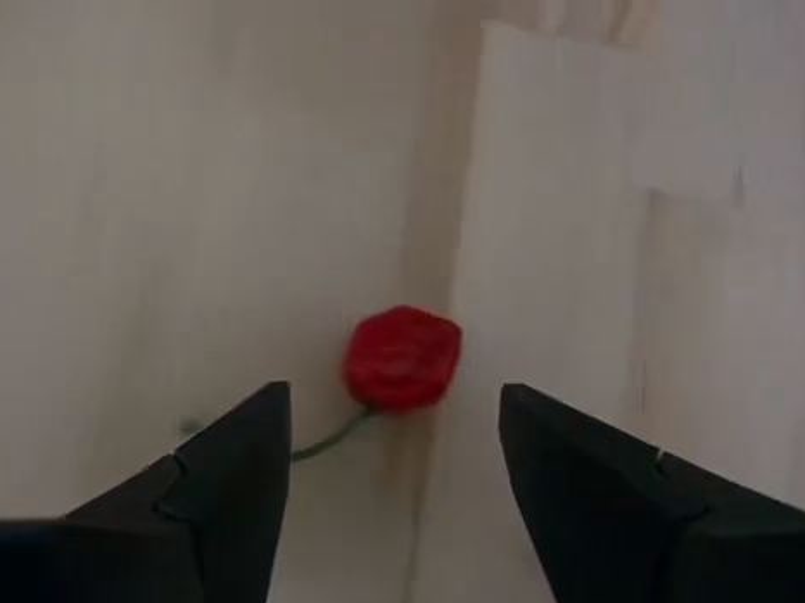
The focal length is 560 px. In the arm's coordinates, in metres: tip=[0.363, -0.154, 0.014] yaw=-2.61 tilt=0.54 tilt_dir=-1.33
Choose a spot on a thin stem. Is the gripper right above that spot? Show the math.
Thin stem: at (334, 439)
Going straight down, the gripper lands at: (385, 413)
Gap right in the image ≈ -0.009 m
Gap up in the image ≈ -0.006 m
Image right, in the arm's axes = (cos(yaw), sin(yaw)) = (cos(-2.61), sin(-2.61)) = (-0.862, -0.507)
Image up, in the arm's axes = (-sin(yaw), cos(yaw)) = (0.507, -0.862)
Move = gap right * image right + gap up * image up = -0.009 * (-0.862, -0.507) + (-0.006) * (0.507, -0.862) = (0.005, 0.010) m
Target = tip + move = (0.363, -0.154) + (0.005, 0.010) = (0.368, -0.144) m
Distance to move = sqrt(0.005^2 + 0.010^2) = 0.011 m
Lined up (within 0.02 m)? 0.011 < 0.02, so yes
